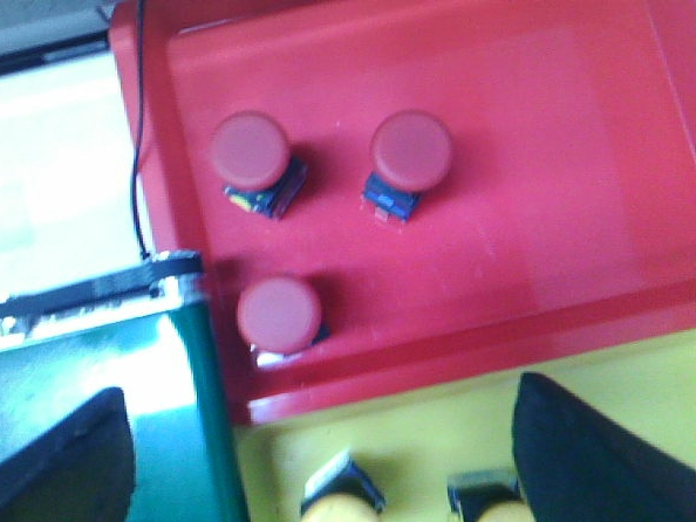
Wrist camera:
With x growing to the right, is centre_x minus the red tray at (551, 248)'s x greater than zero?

No.

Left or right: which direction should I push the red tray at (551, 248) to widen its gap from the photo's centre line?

Right.

